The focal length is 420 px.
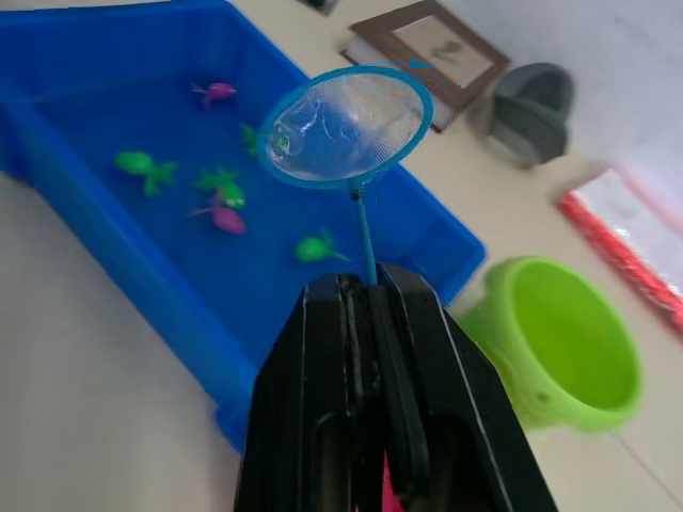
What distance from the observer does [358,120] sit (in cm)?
18.3

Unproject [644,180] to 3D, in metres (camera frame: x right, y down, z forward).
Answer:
(0.437, -0.102, 0.597)

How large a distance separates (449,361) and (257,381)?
29 mm

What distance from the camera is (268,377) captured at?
0.207ft

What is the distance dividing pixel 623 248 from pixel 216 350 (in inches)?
19.72

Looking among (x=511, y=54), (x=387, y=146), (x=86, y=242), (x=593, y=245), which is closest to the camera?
(x=387, y=146)

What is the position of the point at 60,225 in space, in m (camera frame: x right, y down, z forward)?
(-0.174, -0.016, 0.257)

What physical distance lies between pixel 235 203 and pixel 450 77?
373 millimetres

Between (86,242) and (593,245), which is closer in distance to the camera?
(86,242)

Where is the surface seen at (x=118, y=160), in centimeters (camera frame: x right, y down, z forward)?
(-14.6, -6.0, 27.5)

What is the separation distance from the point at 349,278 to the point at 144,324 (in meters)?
0.206

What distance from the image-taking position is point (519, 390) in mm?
232

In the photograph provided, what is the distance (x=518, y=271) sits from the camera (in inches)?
10.57

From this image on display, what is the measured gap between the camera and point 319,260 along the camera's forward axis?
303 millimetres

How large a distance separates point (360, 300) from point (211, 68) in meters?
0.312

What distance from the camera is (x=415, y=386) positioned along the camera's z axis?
0.198ft

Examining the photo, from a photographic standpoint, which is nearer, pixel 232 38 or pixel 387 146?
pixel 387 146

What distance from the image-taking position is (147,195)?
27.5 cm

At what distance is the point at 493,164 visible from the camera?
50.6cm

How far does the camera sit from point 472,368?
62mm

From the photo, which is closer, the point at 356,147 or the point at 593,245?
the point at 356,147

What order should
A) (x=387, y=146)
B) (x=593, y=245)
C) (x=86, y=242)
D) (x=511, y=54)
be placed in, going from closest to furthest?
(x=387, y=146)
(x=86, y=242)
(x=593, y=245)
(x=511, y=54)

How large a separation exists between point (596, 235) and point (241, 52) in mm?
444
